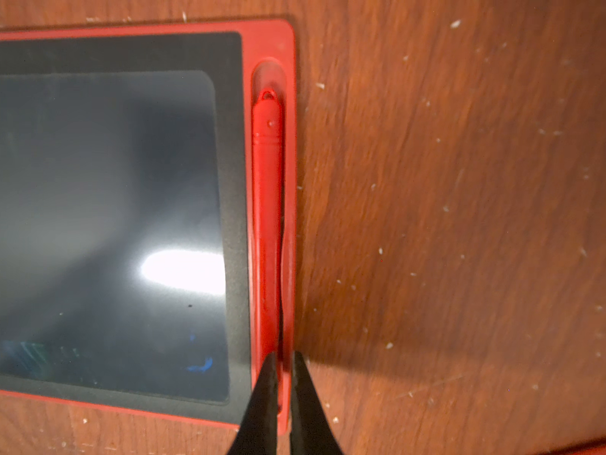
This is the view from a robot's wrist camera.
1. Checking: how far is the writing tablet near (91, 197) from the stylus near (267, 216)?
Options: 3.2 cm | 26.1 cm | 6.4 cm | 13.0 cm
6.4 cm
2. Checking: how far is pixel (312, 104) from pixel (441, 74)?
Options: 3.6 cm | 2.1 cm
3.6 cm
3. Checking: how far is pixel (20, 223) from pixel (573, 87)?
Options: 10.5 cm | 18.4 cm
18.4 cm
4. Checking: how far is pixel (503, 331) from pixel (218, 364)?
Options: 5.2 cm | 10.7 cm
10.7 cm
